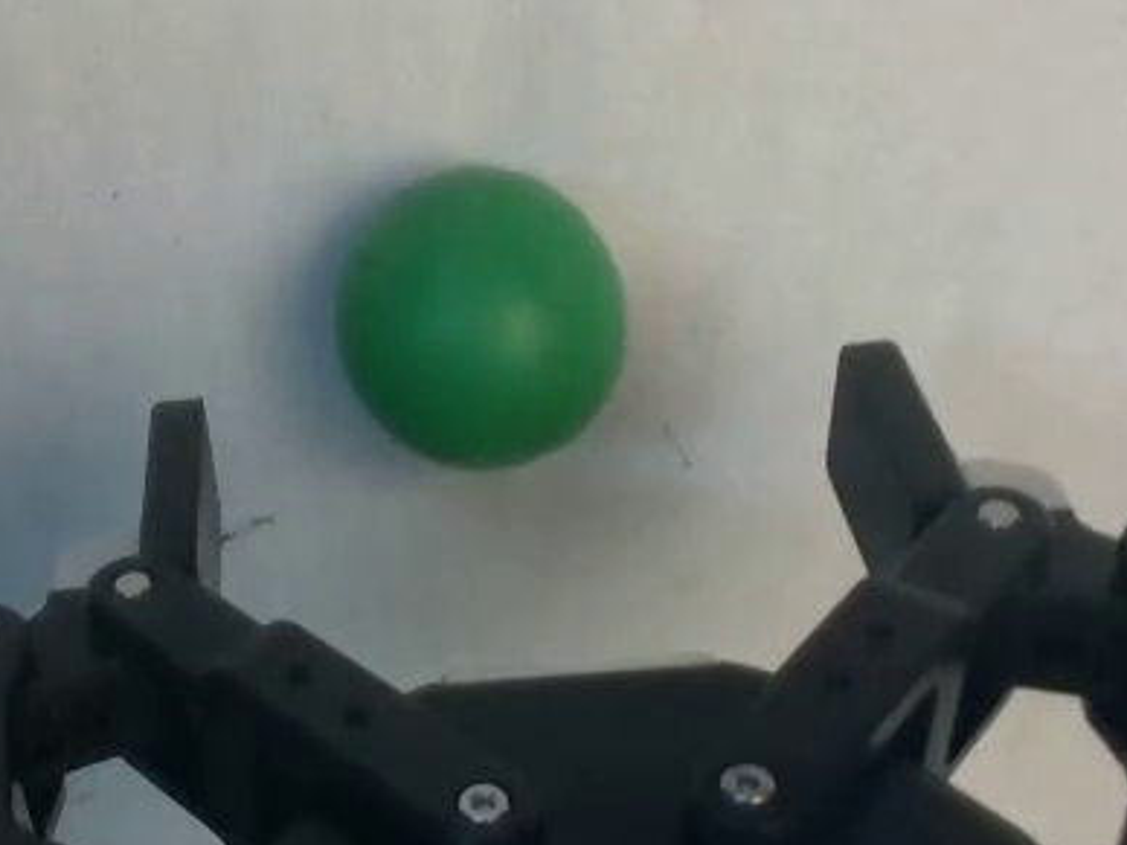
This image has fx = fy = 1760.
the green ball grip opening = 4.2 centimetres
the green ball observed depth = 24.9 centimetres
